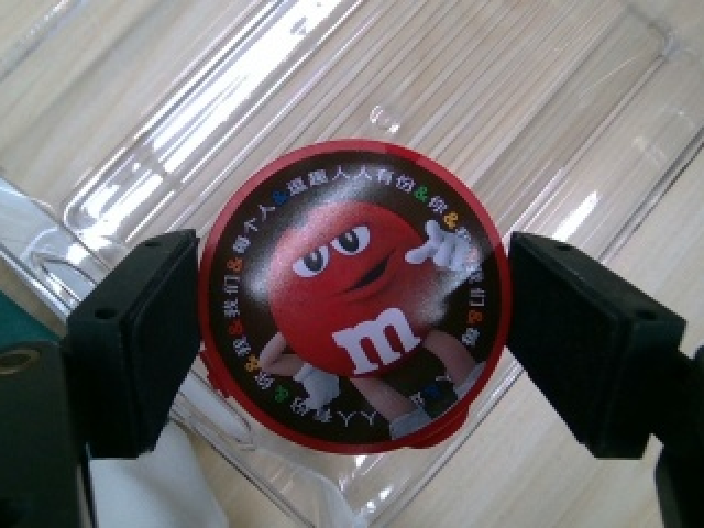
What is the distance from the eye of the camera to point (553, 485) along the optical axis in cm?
20.7

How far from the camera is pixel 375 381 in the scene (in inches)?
3.70

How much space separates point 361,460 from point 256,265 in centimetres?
13.3

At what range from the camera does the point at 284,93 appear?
0.208 meters

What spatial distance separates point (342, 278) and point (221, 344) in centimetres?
2.8

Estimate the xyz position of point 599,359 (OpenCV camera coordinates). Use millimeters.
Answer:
(39, 15, 78)

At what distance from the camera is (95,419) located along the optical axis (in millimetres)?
70

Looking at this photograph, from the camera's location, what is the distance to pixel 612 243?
22.2cm

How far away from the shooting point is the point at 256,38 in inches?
8.22

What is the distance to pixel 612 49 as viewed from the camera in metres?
0.233

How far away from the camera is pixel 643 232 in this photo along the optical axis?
0.225m

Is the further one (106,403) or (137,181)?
(137,181)

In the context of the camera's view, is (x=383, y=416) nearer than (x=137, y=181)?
Yes

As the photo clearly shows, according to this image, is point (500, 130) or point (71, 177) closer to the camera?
point (71, 177)

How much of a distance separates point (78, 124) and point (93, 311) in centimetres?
16.2

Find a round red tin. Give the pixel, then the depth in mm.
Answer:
[355,295], 94 mm

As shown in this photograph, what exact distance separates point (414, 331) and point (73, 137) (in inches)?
6.98

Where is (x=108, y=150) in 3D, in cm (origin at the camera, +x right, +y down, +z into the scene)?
(-10.4, -4.8, 19.5)
